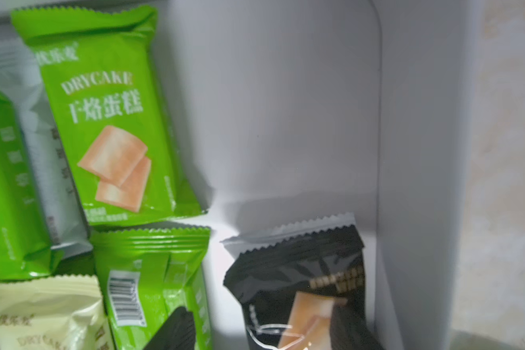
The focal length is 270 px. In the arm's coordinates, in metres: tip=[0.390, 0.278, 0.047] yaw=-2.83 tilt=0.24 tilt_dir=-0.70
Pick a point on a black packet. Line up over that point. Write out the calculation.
Black packet: at (291, 280)
Going straight down, the gripper lands at: (265, 306)
Error right in the picture ≈ 0.009 m
Error up in the picture ≈ 0.011 m
Picture right, in the arm's axes = (cos(yaw), sin(yaw)) = (cos(-2.83), sin(-2.83)) = (-0.952, -0.307)
Picture up, in the arm's axes = (-sin(yaw), cos(yaw)) = (0.307, -0.952)
Move = error right × picture right + error up × picture up = 0.009 × (-0.952, -0.307) + 0.011 × (0.307, -0.952) = (-0.005, -0.013) m
New position = tip + move = (0.390, 0.278) + (-0.005, -0.013) = (0.385, 0.265) m
Distance to move = √((-0.005)² + (-0.013)²) = 0.014 m
Already lined up (within 0.02 m)? 0.014 < 0.02, so yes
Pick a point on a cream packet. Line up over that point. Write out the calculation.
Cream packet: at (47, 317)
Going straight down, the gripper lands at: (265, 306)
Error right in the picture ≈ -0.087 m
Error up in the picture ≈ -0.013 m
Picture right, in the arm's axes = (cos(yaw), sin(yaw)) = (cos(-2.83), sin(-2.83)) = (-0.952, -0.307)
Picture up, in the arm's axes = (-sin(yaw), cos(yaw)) = (0.307, -0.952)
Move = error right × picture right + error up × picture up = -0.087 × (-0.952, -0.307) + (-0.013) × (0.307, -0.952) = (0.079, 0.039) m
New position = tip + move = (0.390, 0.278) + (0.079, 0.039) = (0.469, 0.317) m
Distance to move = √(0.079² + 0.039²) = 0.088 m
Already lined up (within 0.02 m)? 0.088 ≥ 0.02, so no
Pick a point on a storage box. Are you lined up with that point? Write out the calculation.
Storage box: at (320, 6)
Going straight down, the gripper lands at: (265, 306)
Error right in the picture ≈ 0.016 m
Error up in the picture ≈ 0.097 m
Picture right, in the arm's axes = (cos(yaw), sin(yaw)) = (cos(-2.83), sin(-2.83)) = (-0.952, -0.307)
Picture up, in the arm's axes = (-sin(yaw), cos(yaw)) = (0.307, -0.952)
Move = error right × picture right + error up × picture up = 0.016 × (-0.952, -0.307) + 0.097 × (0.307, -0.952) = (0.015, -0.097) m
New position = tip + move = (0.390, 0.278) + (0.015, -0.097) = (0.405, 0.181) m
Distance to move = √(0.015² + (-0.097)²) = 0.098 m
Lined up (within 0.02 m)? 0.098 ≥ 0.02, so no
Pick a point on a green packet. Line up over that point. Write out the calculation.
Green packet: at (90, 47)
Going straight down, the gripper lands at: (265, 306)
Error right in the picture ≈ -0.059 m
Error up in the picture ≈ 0.082 m
Picture right, in the arm's axes = (cos(yaw), sin(yaw)) = (cos(-2.83), sin(-2.83)) = (-0.952, -0.307)
Picture up, in the arm's axes = (-sin(yaw), cos(yaw)) = (0.307, -0.952)
Move = error right × picture right + error up × picture up = -0.059 × (-0.952, -0.307) + 0.082 × (0.307, -0.952) = (0.081, -0.060) m
New position = tip + move = (0.390, 0.278) + (0.081, -0.060) = (0.471, 0.218) m
Distance to move = √(0.081² + (-0.060)²) = 0.101 m
Already lined up (within 0.02 m)? 0.101 ≥ 0.02, so no
